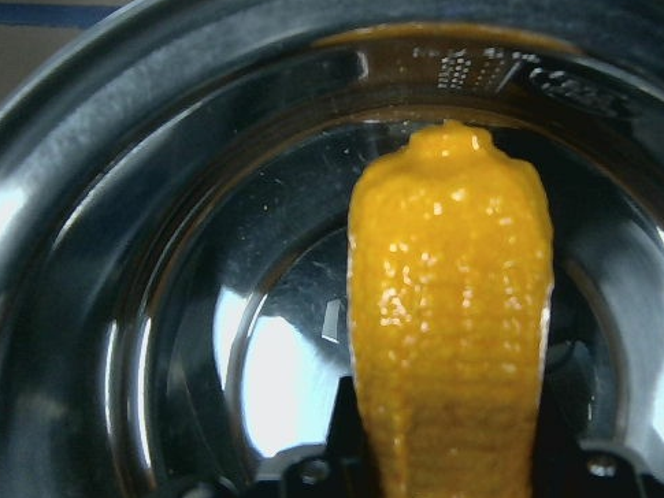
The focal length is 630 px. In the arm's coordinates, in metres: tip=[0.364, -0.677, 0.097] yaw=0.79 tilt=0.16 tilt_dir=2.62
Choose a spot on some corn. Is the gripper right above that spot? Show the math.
Corn: pixel (449, 225)
Where the gripper would land: (441, 418)
Error right in the image ≈ 0.002 m
Error up in the image ≈ 0.049 m
Image right, in the arm's axes = (cos(yaw), sin(yaw)) = (cos(0.79), sin(0.79)) = (0.704, 0.710)
Image up, in the arm's axes = (-sin(yaw), cos(yaw)) = (-0.710, 0.704)
Move = error right * image right + error up * image up = 0.002 * (0.704, 0.710) + 0.049 * (-0.710, 0.704) = (-0.033, 0.036) m
Goal = tip + move = (0.364, -0.677) + (-0.033, 0.036) = (0.331, -0.641) m
Length of the move = sqrt((-0.033)^2 + 0.036^2) = 0.049 m
Lined up (within 0.02 m)? 0.049 >= 0.02, so no
